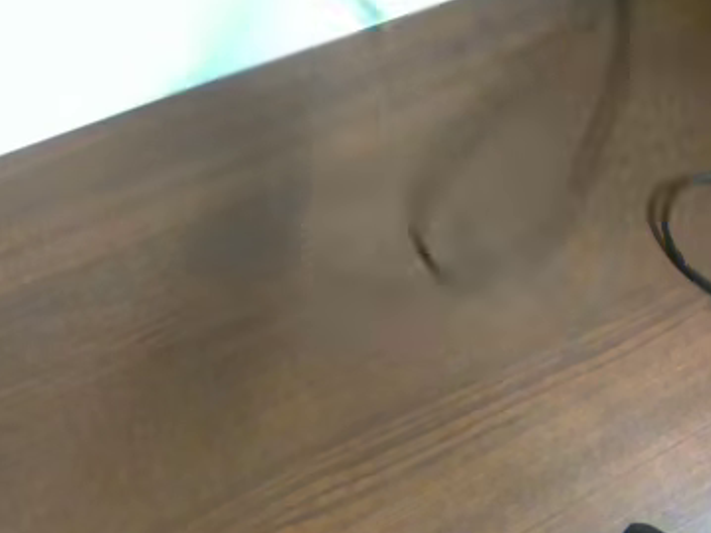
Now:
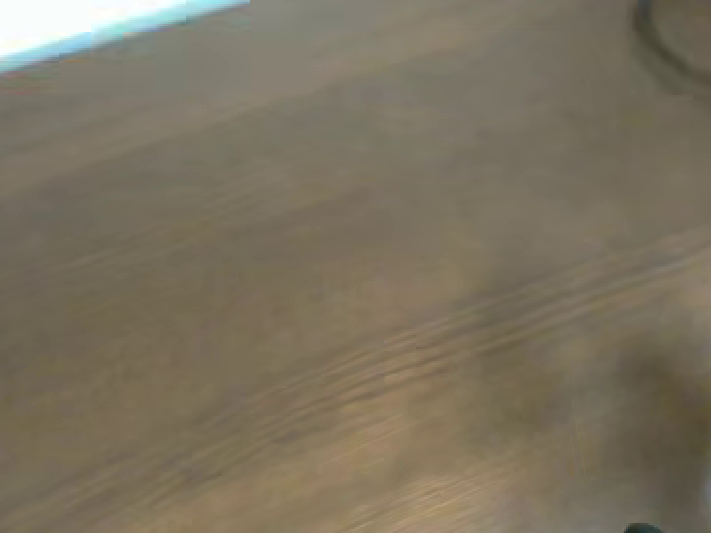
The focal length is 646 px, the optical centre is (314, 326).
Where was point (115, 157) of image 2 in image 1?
[40, 282]
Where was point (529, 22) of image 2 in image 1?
[443, 126]
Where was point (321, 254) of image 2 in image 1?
[250, 372]
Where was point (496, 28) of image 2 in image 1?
[412, 133]
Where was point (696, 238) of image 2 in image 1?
[614, 332]
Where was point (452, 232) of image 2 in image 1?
[379, 341]
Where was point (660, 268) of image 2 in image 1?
[582, 364]
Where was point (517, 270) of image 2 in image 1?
[445, 376]
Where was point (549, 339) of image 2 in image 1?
[480, 446]
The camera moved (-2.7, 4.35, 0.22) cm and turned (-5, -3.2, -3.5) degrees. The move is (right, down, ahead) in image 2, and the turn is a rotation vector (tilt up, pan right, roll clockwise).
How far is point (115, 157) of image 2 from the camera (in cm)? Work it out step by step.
Same point in image 1: (40, 282)
Lens distortion: small
With the camera's turn undone = (40, 282) rotated by (5, 3.2, 3.5) degrees = (84, 211)
Disparity in y = 211 - 157 = 54 px
Pixels from centre = 211 - 326 = -115 px
Depth = (focal length * move down - pixels from centre * move ahead) / disparity = (646 * 4.35 - (-115) * 0.22) / 54 = (2810.1 - (-25.3)) / 54 = 2835.4 / 54 = 52.5 cm
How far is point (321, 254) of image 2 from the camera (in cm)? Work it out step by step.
Same point in image 1: (250, 372)
Lens distortion: small
With the camera's turn undone = (250, 372) rotated by (5, 3.2, 3.5) degrees = (285, 313)
Disparity in y = 313 - 254 = 59 px
Pixels from centre = 313 - 326 = -13 px
Depth = (focal length * move down - pixels from centre * move ahead) / disparity = (646 * 4.35 - (-13) * 0.22) / 59 = (2810.1 - (-2.86)) / 59 = 2812.96 / 59 = 47.7 cm
